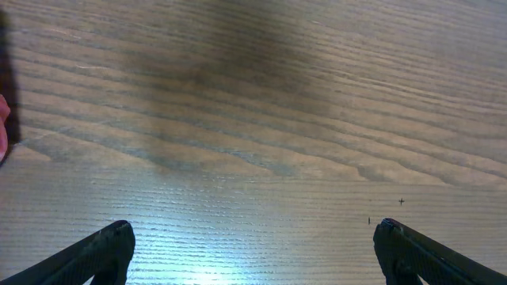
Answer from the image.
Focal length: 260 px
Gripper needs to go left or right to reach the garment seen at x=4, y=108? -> left
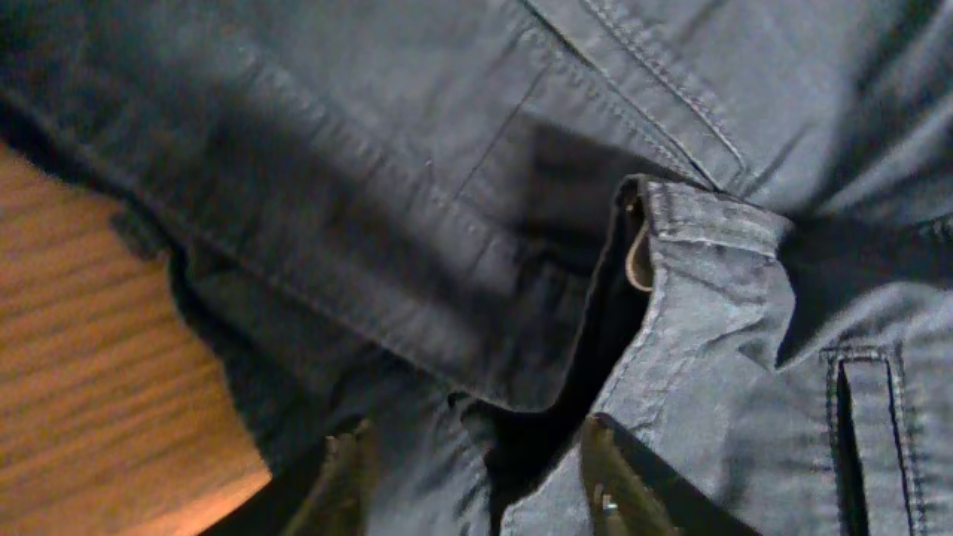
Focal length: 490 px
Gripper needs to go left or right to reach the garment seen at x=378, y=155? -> left
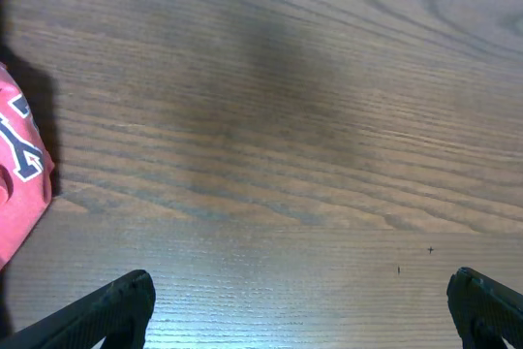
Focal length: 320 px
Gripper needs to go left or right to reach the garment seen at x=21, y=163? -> left
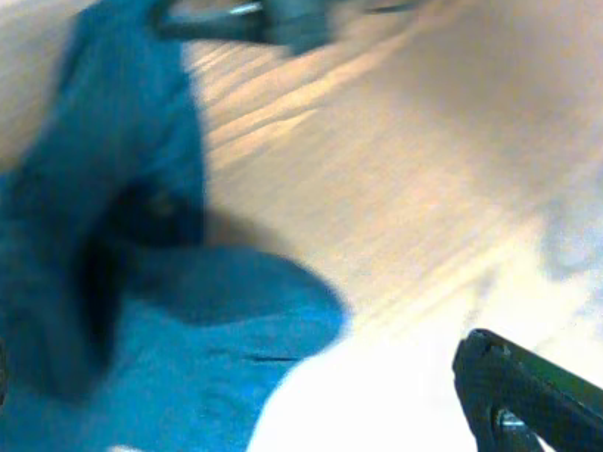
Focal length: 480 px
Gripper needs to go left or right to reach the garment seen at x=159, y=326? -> left
